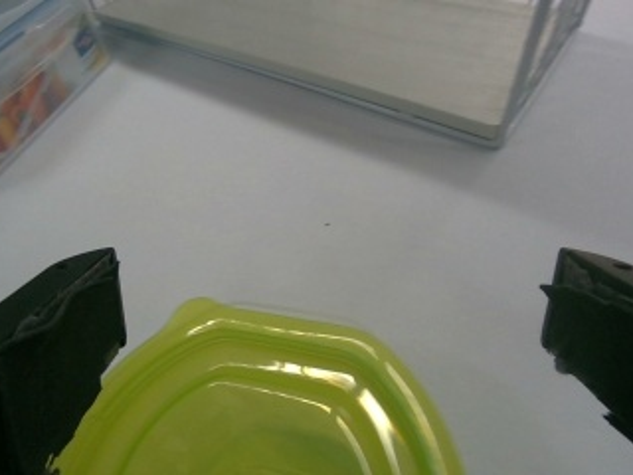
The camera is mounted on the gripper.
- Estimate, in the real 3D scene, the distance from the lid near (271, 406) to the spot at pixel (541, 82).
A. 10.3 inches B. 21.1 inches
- A.
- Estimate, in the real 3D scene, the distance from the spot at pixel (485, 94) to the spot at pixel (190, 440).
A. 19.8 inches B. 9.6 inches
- B.
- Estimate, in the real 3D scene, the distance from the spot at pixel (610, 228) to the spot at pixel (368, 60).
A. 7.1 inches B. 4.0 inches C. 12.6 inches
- A.
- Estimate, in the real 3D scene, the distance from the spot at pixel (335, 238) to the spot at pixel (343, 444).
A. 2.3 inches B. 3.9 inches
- B.
